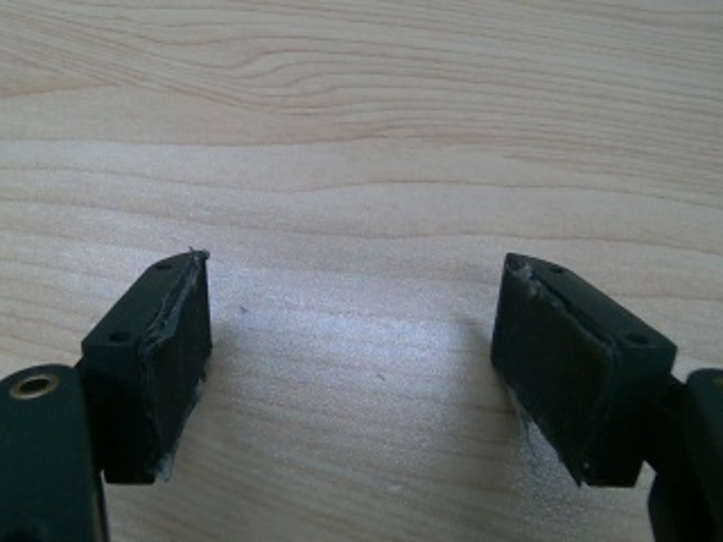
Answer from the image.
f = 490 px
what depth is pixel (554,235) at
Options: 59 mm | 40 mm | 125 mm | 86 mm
125 mm

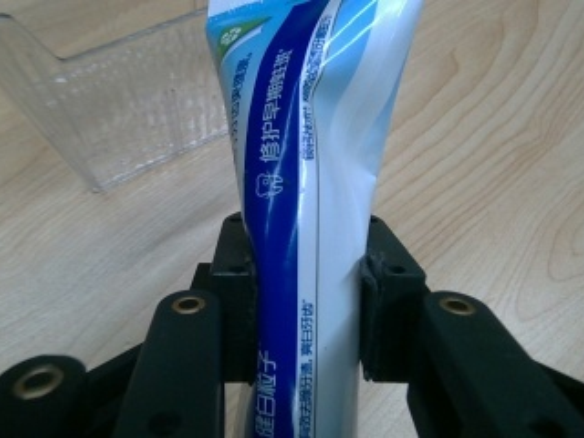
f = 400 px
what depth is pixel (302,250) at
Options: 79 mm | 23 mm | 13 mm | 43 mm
79 mm

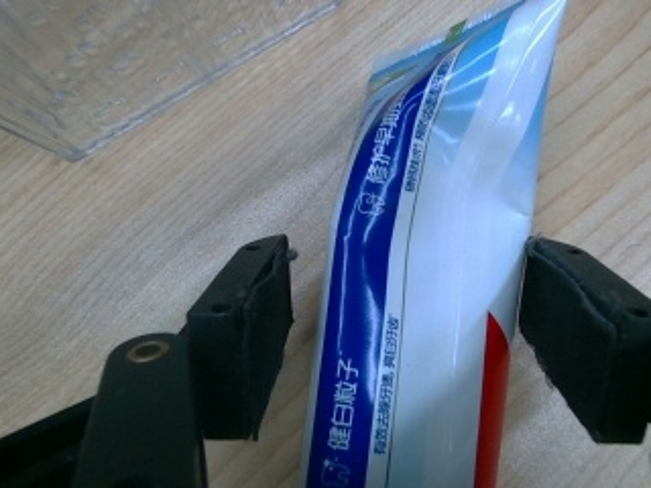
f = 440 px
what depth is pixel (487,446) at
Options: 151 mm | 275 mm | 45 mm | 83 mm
83 mm

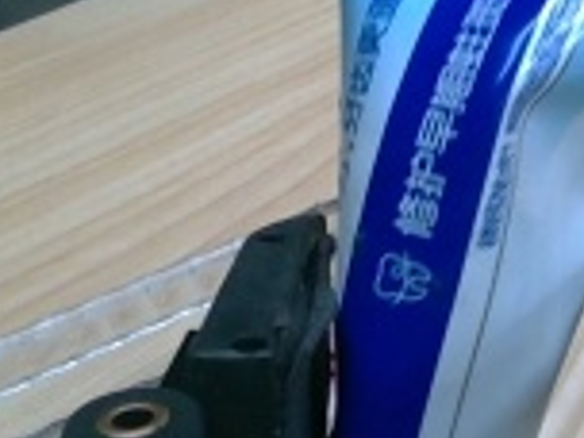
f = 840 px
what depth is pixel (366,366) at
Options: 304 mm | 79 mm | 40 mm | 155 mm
79 mm

